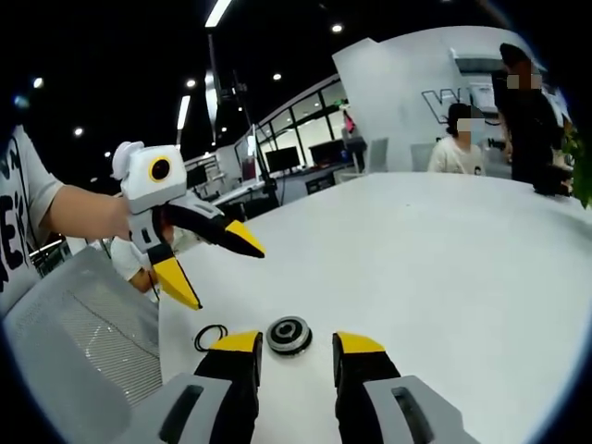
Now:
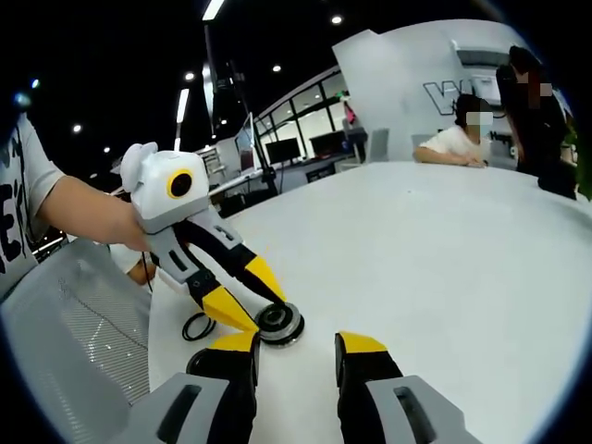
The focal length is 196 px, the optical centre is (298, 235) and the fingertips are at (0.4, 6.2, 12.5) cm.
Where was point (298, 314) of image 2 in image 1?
[306, 328]
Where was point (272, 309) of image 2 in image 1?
[283, 322]
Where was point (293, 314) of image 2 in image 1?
[302, 328]
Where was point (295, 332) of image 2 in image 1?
[304, 344]
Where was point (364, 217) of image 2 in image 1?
[365, 231]
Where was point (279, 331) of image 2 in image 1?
[290, 343]
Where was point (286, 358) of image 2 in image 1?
[295, 367]
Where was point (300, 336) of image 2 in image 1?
[308, 347]
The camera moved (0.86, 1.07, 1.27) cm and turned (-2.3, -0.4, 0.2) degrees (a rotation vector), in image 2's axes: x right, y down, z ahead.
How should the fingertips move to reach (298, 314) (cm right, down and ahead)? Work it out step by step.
In image 1: (306, 328)
Lens distortion: small
With the camera's turn undone = (306, 328) rotated by (2.3, 0.4, -0.2) degrees = (308, 319)
Parallax in x = 308 - 298 = 10 px
Pixels from centre = 308 - 298 = 10 px
Depth = (focal length * move right - pixels from centre * move ahead) / parallax = (196 * 0.86 - 10 * 1.27) / 10 = (168.56 - 12.7) / 10 = 155.86 / 10 = 15.6 cm
Right of the camera: about 0.0 cm
Down from the camera: about 6.7 cm
From the fingertips = (right, down, depth) - fingertips = (0.0, 6.7, 15.6) - (0.4, 6.2, 12.5) = (-0.4, 0.5, 3.1) cm
Between the fingers? no
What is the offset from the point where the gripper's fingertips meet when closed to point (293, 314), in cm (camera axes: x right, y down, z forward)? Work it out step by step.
In image 1: (302, 328)
Lens distortion: small
With the camera's turn undone = (302, 328) rotated by (2.3, 0.4, -0.2) degrees = (304, 319)
Parallax in x = 304 - 293 = 11 px
Pixels from centre = 304 - 298 = 6 px
Depth = (focal length * move right - pixels from centre * move ahead) / parallax = (196 * 0.86 - 6 * 1.27) / 11 = (168.56 - 7.62) / 11 = 160.94 / 11 = 14.6 cm
Right of the camera: about -0.4 cm
Down from the camera: about 6.3 cm
From the fingertips = (right, down, depth) - fingertips = (-0.4, 6.3, 14.6) - (0.4, 6.2, 12.5) = (-0.8, 0.1, 2.1) cm
Between the fingers? no
